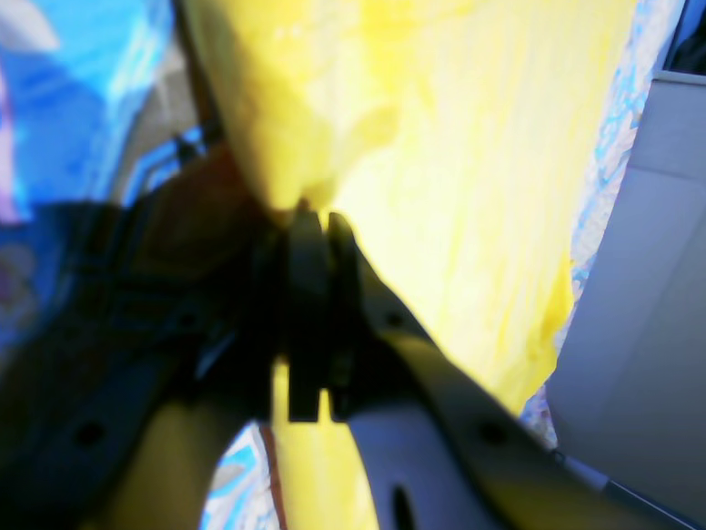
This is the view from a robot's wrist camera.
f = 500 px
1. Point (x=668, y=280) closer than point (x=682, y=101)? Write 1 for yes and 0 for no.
0
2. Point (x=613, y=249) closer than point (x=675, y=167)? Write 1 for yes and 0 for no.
0
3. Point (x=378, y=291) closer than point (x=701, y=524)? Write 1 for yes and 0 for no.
1
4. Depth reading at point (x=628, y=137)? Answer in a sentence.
Its depth is about 65.2 centimetres.
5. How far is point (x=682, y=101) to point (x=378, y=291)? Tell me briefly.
Roughly 67.9 centimetres in a straight line.
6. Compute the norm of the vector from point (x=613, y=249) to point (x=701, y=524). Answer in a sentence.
I'd say 57.3 centimetres.
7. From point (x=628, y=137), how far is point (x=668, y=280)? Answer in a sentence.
They're about 22.6 centimetres apart.
